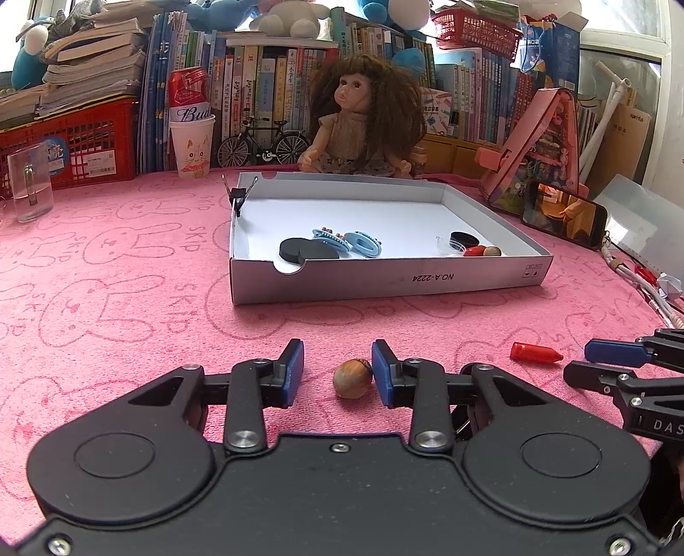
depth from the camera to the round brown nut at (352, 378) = 0.150 metres
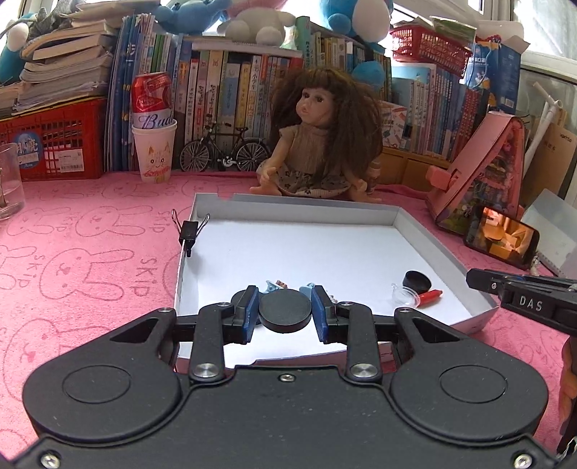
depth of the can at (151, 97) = 0.333 metres
